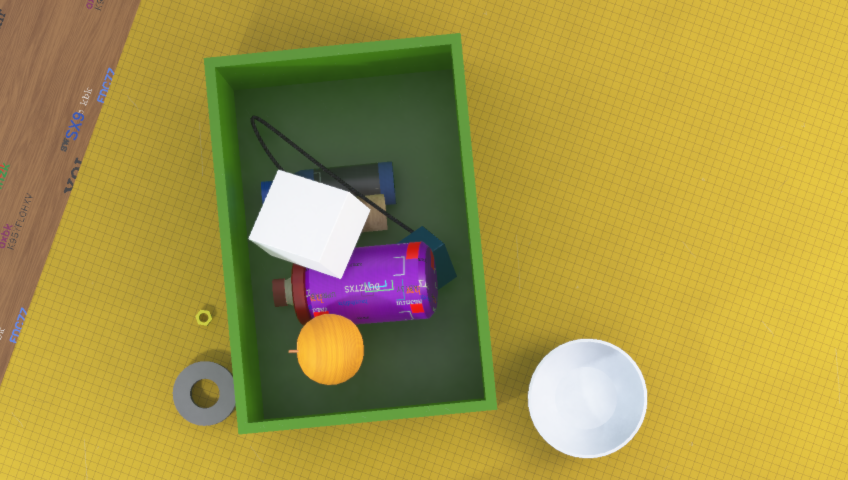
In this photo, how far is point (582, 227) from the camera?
2.848 metres

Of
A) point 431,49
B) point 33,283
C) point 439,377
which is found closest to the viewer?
point 431,49

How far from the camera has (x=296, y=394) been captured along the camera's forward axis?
284.1 cm

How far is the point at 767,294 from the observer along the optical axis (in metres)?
2.841

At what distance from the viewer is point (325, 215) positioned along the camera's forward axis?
2620 mm

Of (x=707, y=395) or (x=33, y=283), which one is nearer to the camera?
(x=707, y=395)

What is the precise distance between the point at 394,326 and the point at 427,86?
10.37 inches

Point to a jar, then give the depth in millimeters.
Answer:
(371, 286), 2654 millimeters

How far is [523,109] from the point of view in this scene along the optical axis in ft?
9.369

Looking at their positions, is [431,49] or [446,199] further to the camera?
[446,199]

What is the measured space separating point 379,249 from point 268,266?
0.214m

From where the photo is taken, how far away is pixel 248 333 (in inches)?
107.86

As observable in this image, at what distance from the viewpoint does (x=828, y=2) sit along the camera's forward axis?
2.856 metres

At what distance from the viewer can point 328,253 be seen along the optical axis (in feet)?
8.589

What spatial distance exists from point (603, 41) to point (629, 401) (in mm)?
392

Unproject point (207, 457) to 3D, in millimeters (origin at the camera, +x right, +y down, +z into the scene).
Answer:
(-234, 235, 2842)

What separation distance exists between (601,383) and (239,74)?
51.6cm

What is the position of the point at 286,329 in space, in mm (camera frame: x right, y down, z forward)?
(-149, 97, 2844)
